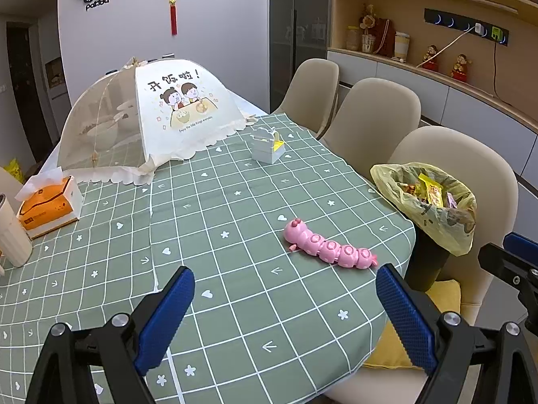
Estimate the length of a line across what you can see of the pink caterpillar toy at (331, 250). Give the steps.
Actual size ≈ 13.4 cm
Endpoints: (284, 229), (368, 267)
Size in the image = √((368 − 284)² + (267 − 229)²) = 92 px
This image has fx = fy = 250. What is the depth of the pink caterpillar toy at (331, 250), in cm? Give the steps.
Depth = focal length × actual size ÷ size in the image = 250 × 13.4 ÷ 92 = 36.4 cm
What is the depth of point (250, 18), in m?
1.673
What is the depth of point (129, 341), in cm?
6.3
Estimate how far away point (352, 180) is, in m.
0.507
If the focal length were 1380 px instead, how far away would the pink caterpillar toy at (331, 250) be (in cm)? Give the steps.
Depth = focal length × actual size ÷ size in the image = 1380 × 13.4 ÷ 92 = 201.0 cm
